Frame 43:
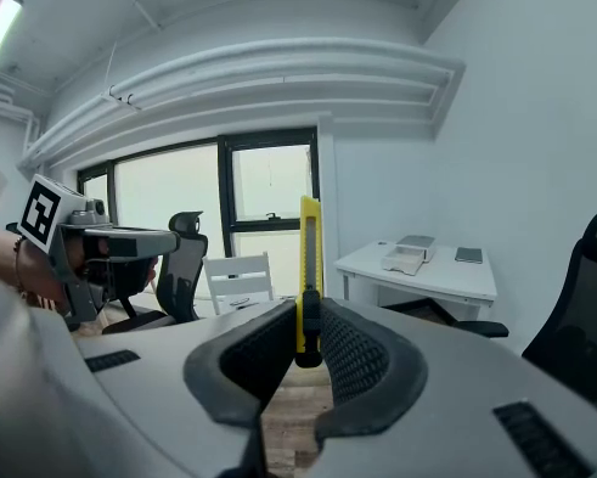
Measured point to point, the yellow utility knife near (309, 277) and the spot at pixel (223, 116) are 167cm apart.
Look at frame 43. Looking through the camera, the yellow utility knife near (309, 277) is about 11cm away.
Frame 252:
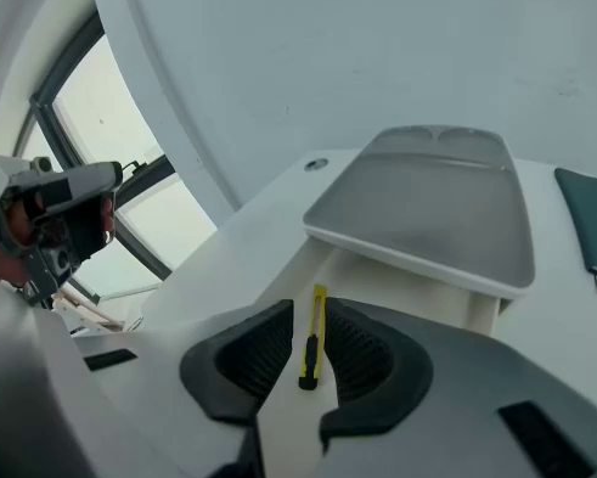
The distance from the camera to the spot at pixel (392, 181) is 18cm.
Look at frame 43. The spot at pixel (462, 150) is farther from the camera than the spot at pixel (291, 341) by 80cm.
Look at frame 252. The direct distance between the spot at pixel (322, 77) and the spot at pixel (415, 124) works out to 36cm.
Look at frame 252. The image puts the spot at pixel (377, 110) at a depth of 45cm.
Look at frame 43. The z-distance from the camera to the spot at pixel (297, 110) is 122cm.
